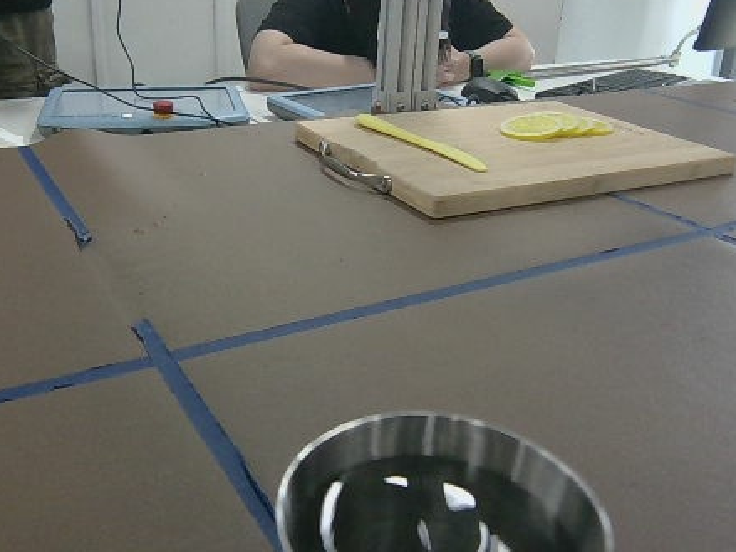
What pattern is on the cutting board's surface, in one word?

Woodgrain

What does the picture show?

A brown-covered table marked with blue tape holds a shiny metal bowl and a wooden cutting board with lemon slices and a yellow utensil, with people in the background.

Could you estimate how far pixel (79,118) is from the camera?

1.076 metres

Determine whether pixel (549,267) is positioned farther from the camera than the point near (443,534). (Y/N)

Y

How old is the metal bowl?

I can't tell the bowl's age from a photo.

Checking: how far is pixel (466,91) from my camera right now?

1.451 metres

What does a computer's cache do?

It keeps frequently used data close at hand so it can be accessed faster.

